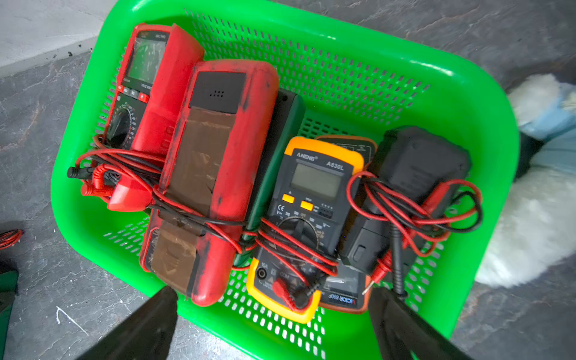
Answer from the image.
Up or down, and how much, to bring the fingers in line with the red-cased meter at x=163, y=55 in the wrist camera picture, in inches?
up by 4.0 inches
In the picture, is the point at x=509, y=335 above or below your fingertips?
below
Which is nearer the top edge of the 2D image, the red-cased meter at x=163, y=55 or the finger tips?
the red-cased meter at x=163, y=55
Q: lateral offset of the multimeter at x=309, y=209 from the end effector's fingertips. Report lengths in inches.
right by 1.0 inches
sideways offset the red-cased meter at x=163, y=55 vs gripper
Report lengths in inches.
left by 4.1 inches
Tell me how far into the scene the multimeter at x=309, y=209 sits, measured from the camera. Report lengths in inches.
about 6.6 inches
